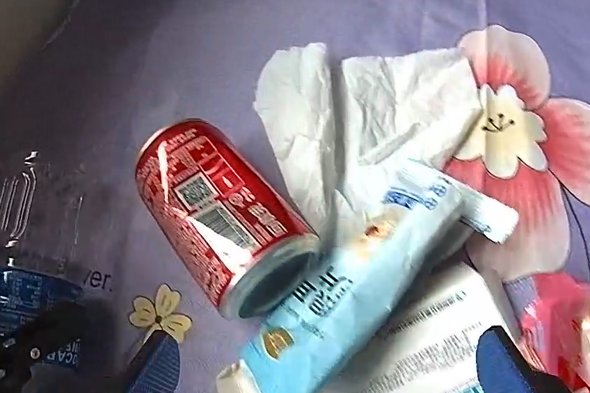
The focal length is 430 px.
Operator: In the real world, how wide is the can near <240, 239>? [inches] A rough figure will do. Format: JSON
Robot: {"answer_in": 2}
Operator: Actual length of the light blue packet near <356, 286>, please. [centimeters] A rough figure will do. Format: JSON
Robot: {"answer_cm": 12}
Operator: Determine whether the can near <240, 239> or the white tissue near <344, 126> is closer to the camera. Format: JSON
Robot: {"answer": "can"}
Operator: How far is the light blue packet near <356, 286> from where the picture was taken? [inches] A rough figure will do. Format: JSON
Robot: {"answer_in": 6}
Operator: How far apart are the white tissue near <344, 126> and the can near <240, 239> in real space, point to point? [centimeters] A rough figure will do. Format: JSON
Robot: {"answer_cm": 10}
